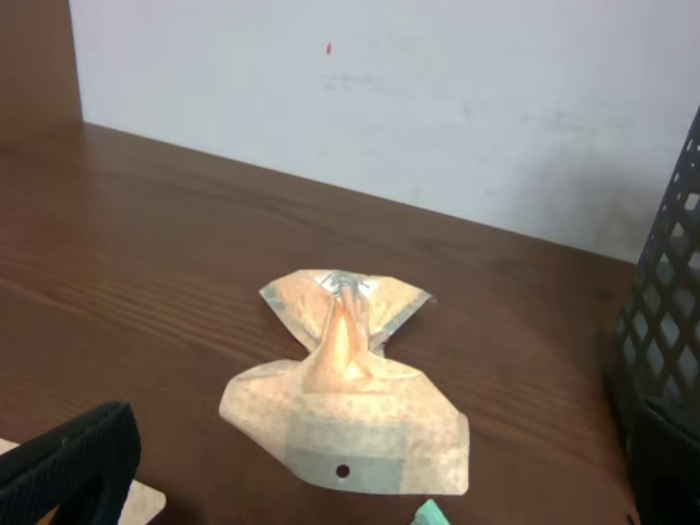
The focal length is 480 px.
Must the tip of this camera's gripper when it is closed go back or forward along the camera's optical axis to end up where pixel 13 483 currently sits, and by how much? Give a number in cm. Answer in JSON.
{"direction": "back", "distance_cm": 3.4}

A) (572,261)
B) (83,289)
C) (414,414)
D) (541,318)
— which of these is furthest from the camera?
(572,261)

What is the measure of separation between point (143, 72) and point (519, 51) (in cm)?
47.5

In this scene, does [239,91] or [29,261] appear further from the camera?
[239,91]

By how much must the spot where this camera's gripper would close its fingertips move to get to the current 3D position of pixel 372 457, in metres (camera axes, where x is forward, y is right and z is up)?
(0.167, 0.011, -0.074)

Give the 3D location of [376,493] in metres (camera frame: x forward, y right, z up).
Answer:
(0.265, 0.015, -0.130)

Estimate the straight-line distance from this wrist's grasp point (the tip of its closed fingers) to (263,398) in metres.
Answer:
0.184

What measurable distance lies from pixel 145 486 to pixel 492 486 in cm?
25.0

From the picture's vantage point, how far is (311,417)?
0.259 m

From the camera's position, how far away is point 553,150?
0.543 m

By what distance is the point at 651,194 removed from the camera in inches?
21.12

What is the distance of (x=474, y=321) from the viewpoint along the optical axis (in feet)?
1.386

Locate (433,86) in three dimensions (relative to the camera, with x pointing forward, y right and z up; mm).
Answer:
(545, 98, 203)

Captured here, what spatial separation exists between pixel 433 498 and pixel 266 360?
14.6 cm

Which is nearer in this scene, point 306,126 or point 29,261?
point 29,261

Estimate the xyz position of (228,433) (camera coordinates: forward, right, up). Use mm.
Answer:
(285, -73, -103)

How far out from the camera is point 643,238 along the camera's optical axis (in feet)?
1.841

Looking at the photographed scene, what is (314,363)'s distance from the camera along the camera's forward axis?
0.926 ft

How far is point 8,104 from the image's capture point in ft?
1.869

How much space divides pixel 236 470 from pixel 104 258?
243mm

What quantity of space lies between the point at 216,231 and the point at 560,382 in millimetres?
349

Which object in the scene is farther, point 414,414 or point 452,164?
point 452,164

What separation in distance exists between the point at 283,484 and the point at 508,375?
0.642ft

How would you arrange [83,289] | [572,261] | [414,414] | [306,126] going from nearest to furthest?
[414,414]
[83,289]
[572,261]
[306,126]

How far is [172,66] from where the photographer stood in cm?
61.6

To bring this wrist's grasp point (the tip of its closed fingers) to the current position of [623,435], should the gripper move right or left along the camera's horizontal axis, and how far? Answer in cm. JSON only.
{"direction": "right", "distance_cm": 4.6}

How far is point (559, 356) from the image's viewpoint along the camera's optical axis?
15.67 inches
